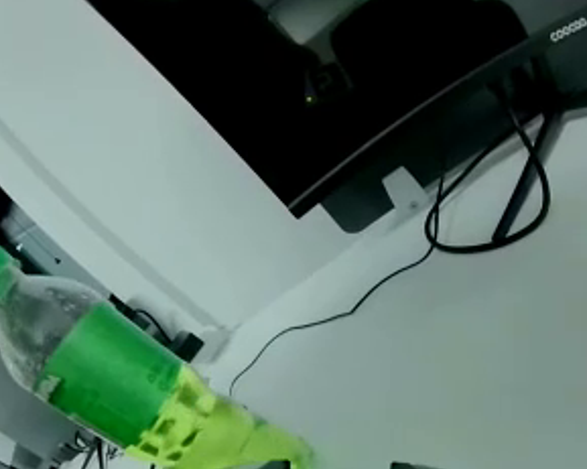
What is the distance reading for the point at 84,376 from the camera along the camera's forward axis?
0.12m

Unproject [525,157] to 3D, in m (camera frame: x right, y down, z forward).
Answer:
(0.249, -0.101, 0.294)

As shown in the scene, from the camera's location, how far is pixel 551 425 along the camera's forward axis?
0.306 feet

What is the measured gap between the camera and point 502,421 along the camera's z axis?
0.11 m

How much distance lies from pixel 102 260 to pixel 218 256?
0.25 m

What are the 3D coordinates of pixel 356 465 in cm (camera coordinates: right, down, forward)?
(3.7, 14.3, 15.2)

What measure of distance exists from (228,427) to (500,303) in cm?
19.3

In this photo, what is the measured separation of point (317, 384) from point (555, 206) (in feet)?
0.84

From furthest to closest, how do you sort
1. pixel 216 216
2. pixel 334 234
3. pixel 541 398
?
pixel 216 216 > pixel 334 234 > pixel 541 398

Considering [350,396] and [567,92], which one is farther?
[567,92]

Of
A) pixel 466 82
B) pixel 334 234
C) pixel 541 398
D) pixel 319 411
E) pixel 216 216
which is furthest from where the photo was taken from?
pixel 216 216

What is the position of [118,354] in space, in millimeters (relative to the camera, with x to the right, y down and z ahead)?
(-85, 52, 131)

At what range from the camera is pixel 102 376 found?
0.398 feet

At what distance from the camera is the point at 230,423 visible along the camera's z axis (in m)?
0.15

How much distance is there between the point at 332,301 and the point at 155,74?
44.4 cm

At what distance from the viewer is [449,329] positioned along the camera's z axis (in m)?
0.19

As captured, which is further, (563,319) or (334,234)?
(334,234)

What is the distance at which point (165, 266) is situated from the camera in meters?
0.59

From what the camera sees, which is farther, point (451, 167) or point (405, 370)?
point (451, 167)

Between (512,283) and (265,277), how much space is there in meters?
0.44

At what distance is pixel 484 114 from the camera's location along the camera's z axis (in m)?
0.32

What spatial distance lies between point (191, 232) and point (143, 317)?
20.9 cm

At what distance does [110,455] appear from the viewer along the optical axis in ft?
1.80
